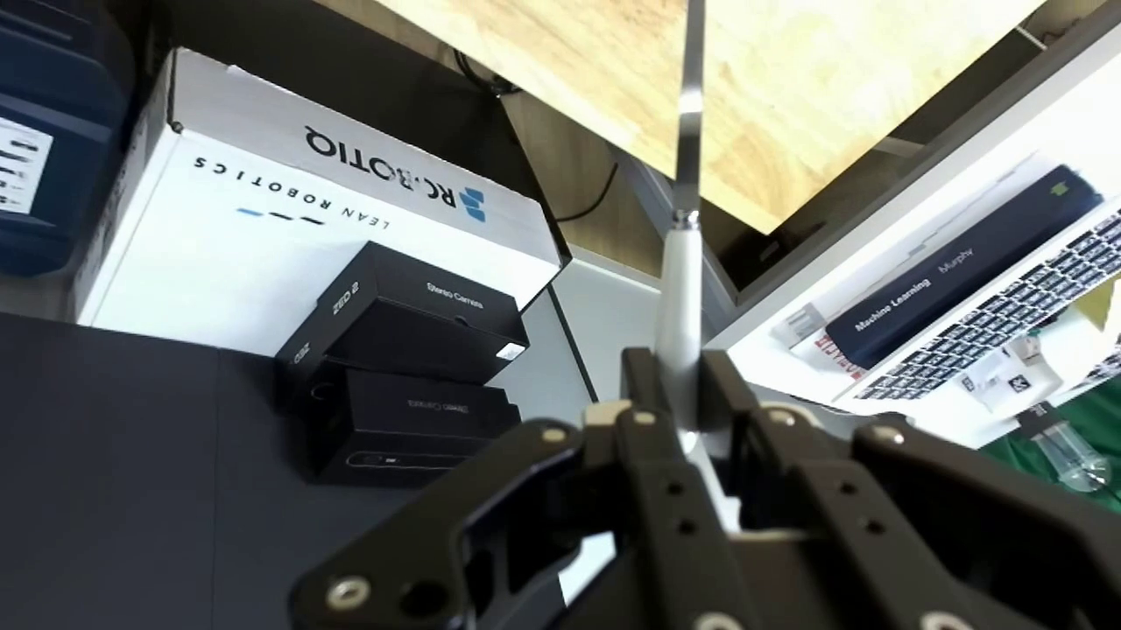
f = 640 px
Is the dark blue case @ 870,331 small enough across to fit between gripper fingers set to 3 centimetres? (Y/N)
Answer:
N
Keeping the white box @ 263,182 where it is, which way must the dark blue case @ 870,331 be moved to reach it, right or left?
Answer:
left
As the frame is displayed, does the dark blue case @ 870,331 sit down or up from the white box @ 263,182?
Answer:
down
